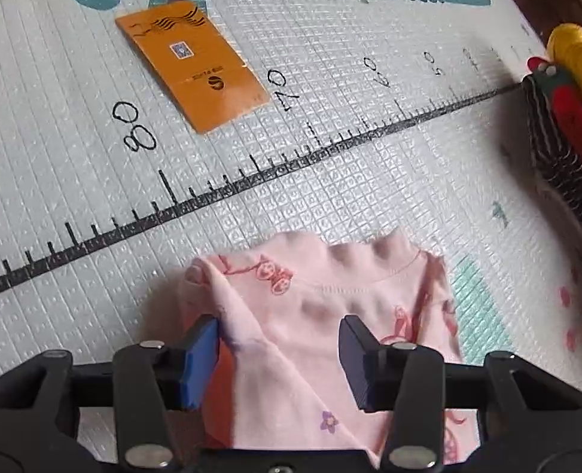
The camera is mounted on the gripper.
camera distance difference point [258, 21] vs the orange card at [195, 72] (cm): 4.5
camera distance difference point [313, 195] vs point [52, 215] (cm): 8.1
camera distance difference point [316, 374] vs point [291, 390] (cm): 3.0
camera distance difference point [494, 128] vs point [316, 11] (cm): 10.4
